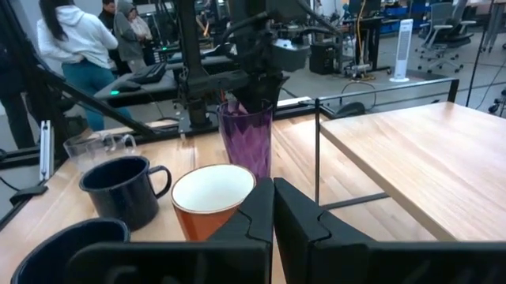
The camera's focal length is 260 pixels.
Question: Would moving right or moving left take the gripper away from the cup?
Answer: right

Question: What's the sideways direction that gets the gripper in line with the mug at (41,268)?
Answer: left

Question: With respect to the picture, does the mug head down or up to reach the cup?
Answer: up

